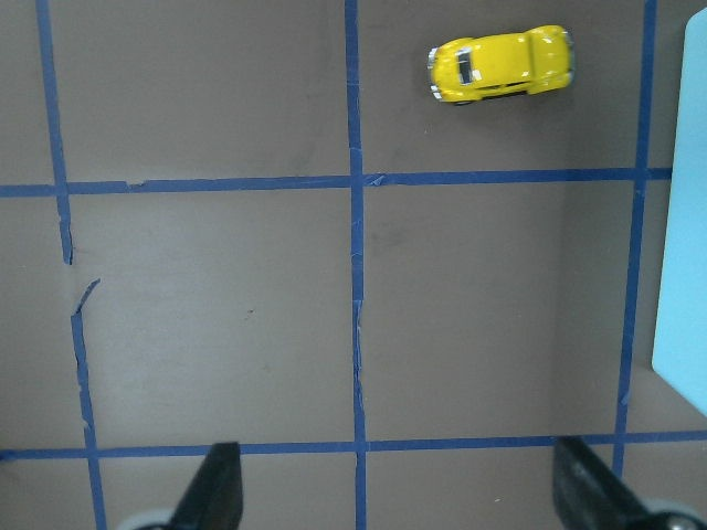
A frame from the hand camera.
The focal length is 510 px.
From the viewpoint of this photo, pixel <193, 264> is 441 mm away.
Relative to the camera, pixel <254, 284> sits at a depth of 445 mm.
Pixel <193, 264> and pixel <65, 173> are 128 mm apart.
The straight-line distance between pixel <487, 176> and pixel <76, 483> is 466 mm.
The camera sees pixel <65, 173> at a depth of 426 mm.
